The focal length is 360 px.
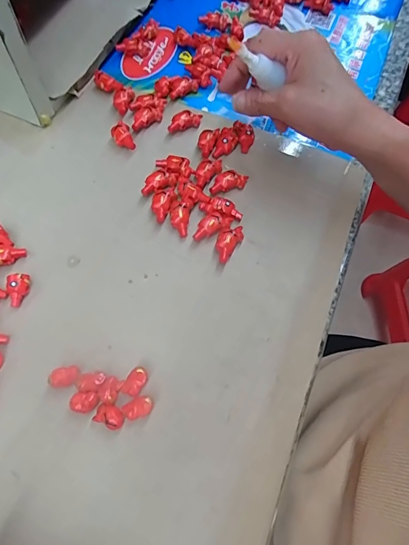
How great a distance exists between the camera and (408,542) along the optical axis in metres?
0.18

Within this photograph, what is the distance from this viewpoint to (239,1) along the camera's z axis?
468 mm

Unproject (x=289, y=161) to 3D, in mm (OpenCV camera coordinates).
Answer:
(86, -113, 373)

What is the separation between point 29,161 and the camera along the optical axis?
356 millimetres

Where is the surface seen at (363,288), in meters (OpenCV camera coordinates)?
(0.485, 0.049, 1.111)

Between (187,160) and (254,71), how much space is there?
0.09 meters

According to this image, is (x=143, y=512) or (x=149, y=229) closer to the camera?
(x=143, y=512)

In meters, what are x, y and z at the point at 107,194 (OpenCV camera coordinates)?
(-0.089, -0.072, 0.336)

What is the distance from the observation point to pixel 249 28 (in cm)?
45.0

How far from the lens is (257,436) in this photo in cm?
26.2

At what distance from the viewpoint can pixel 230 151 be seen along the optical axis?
35.9 centimetres

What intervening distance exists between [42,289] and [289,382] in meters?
0.21

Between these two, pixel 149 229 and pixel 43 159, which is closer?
pixel 149 229

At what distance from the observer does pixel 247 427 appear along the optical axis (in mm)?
263

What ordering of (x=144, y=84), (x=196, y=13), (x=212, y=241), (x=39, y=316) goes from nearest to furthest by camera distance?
1. (x=39, y=316)
2. (x=212, y=241)
3. (x=144, y=84)
4. (x=196, y=13)

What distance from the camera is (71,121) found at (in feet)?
1.24

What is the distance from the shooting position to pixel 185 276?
30.7 cm

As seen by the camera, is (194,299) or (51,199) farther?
(51,199)

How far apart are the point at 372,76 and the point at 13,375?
47.5cm

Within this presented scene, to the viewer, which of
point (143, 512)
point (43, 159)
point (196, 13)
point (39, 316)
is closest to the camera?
point (143, 512)

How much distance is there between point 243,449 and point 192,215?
0.20m

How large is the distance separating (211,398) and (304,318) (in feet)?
0.33

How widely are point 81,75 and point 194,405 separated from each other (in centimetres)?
34.9
